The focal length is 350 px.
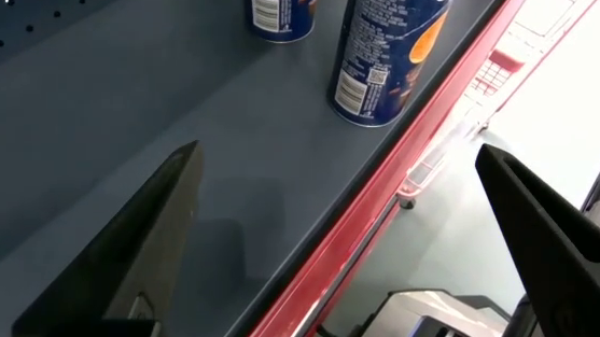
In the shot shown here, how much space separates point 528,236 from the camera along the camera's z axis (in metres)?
0.094

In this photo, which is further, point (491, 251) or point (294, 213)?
point (491, 251)

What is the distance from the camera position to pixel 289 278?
22.6 cm

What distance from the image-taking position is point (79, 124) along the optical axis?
276mm

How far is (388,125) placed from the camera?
28.6 centimetres

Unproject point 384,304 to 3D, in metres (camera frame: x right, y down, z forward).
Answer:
(0.219, 0.353, 0.902)

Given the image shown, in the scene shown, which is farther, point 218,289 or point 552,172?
point 552,172

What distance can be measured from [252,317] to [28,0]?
1.007 feet

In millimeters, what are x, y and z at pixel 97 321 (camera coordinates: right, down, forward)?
(-37, 28, 65)

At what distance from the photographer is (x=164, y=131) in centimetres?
27.5

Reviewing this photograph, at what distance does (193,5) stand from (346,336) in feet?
3.226

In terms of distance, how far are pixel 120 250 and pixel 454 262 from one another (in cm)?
130.8

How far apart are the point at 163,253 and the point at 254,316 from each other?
0.455ft

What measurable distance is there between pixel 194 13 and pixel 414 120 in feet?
0.764

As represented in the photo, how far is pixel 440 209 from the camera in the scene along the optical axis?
130.9 cm

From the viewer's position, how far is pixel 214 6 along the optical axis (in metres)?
0.353

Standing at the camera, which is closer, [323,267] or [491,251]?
[323,267]

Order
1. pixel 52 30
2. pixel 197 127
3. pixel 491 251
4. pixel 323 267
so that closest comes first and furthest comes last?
pixel 323 267
pixel 197 127
pixel 52 30
pixel 491 251

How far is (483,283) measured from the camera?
1180mm

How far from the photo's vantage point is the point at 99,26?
1.089 ft

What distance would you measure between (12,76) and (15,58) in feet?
0.070

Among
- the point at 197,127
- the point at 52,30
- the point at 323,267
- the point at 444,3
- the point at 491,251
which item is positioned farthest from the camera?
the point at 491,251

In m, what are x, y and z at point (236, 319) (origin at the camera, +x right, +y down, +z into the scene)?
(-0.037, 0.089, 0.208)
